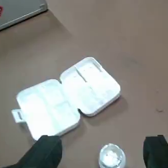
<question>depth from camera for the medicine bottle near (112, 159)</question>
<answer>22.8 cm</answer>
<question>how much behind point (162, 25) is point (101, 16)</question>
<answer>6.8 cm</answer>
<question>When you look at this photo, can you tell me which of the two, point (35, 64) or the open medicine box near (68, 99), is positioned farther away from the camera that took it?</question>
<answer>point (35, 64)</answer>
